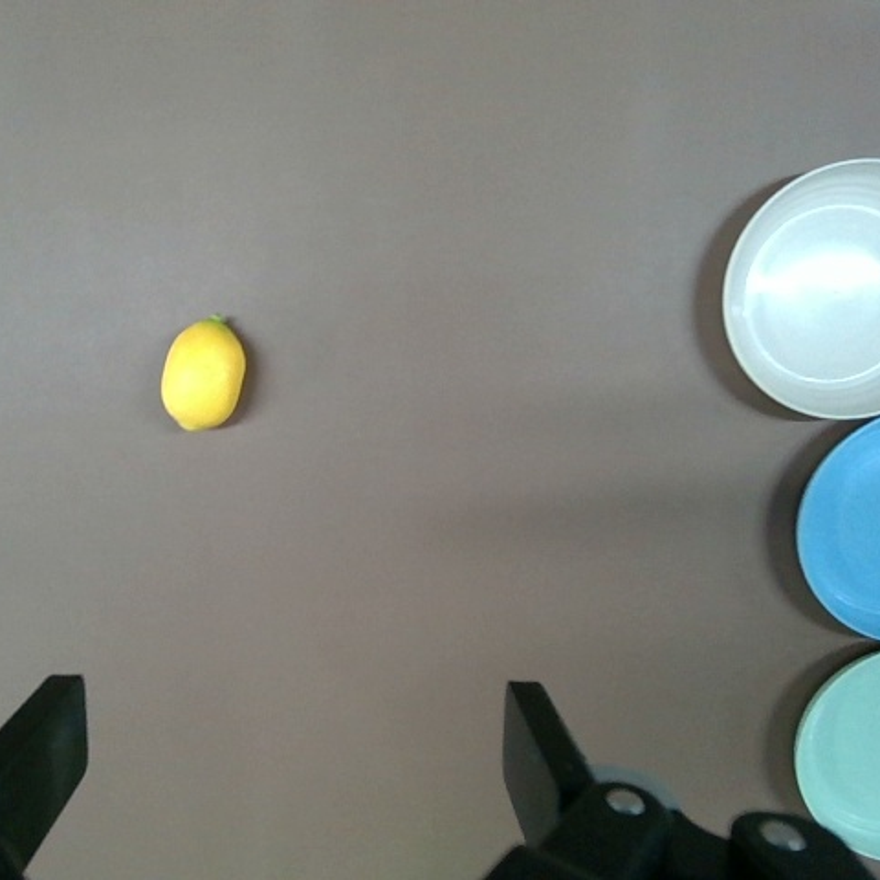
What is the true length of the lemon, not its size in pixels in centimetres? Physically, the lemon is about 9.4 cm in length.
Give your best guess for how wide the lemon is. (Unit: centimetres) The physical width of the lemon comes out to 6.3 cm.
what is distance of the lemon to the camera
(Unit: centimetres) The depth of the lemon is 54.4 cm.
